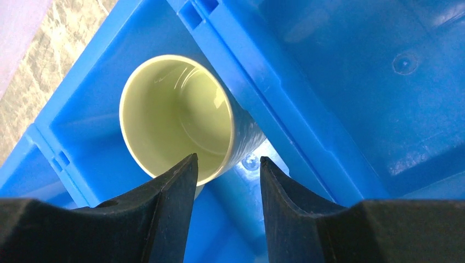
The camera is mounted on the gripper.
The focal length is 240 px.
[INFO] the pale green mug distance from fingertips: 0.108m.
